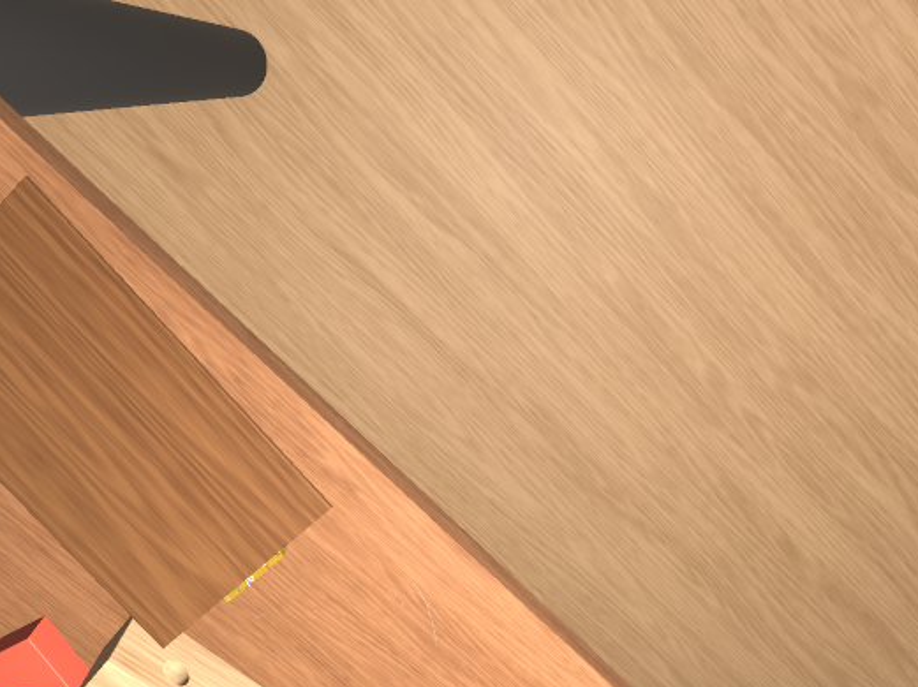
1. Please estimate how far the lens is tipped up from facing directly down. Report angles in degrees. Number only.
16
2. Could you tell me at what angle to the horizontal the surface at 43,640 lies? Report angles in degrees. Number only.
89
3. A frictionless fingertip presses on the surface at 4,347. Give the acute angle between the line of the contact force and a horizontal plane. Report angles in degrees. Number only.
82
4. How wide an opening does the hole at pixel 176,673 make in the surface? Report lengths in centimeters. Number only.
1.9
